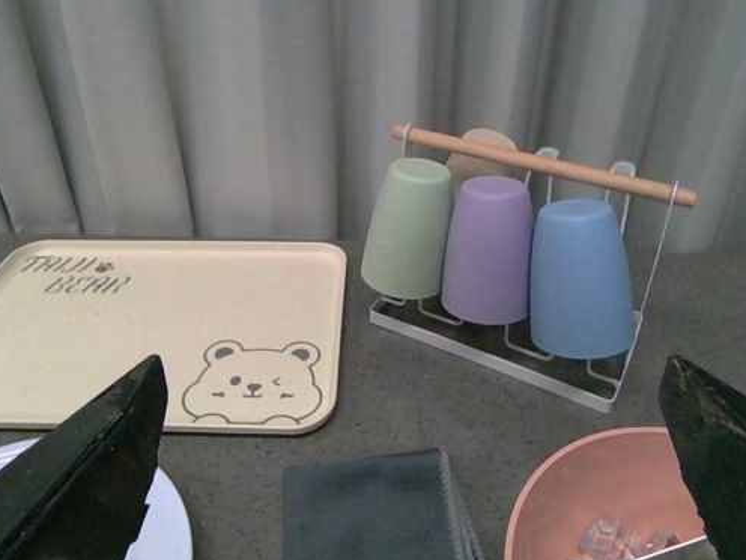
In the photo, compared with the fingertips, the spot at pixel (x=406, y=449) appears lower.
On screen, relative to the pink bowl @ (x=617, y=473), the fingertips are higher.
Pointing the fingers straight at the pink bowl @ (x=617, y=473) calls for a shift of 14.4 cm to the right and 22.0 cm down.
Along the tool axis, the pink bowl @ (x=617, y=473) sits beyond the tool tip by 15.2 cm.
